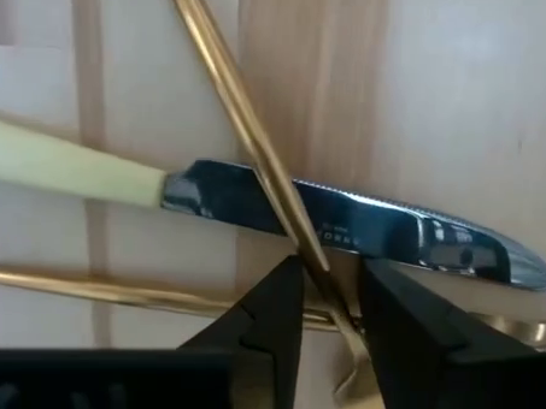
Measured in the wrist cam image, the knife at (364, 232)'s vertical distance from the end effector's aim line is 0.6 inches up.
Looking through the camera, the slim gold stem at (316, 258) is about 3.9 inches away.
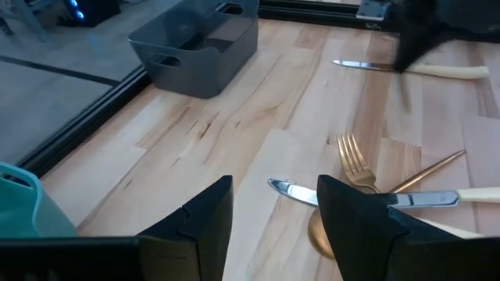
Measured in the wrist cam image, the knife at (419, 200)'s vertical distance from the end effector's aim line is 2.8 inches down.
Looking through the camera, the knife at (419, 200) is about 9.0 inches away.
